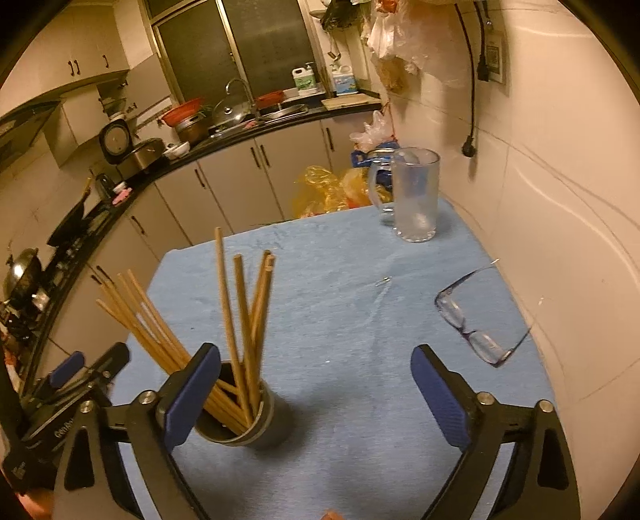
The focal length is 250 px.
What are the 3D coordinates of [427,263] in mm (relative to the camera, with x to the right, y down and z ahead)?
(180, -21, 368)

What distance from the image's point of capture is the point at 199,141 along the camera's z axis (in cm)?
136.7

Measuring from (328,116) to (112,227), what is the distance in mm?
1240

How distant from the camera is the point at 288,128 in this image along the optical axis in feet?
3.67

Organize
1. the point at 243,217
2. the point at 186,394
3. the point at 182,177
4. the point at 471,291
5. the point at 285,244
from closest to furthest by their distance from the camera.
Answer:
the point at 186,394, the point at 471,291, the point at 285,244, the point at 182,177, the point at 243,217

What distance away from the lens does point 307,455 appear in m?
0.22

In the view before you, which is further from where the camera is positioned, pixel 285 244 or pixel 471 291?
pixel 285 244

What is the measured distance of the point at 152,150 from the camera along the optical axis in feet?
3.71

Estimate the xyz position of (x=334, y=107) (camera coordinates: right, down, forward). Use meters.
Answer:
(0.093, -0.846, 1.017)

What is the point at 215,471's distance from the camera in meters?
0.21

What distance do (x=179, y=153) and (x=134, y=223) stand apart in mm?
502

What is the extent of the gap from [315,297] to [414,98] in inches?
31.75

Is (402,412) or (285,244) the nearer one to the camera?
(402,412)

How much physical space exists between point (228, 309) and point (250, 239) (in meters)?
0.36

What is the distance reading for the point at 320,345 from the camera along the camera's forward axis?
0.31 m

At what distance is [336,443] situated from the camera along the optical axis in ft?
0.74

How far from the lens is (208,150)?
1.17m

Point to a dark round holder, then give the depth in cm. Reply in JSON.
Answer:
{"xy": [264, 424], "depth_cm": 18.4}
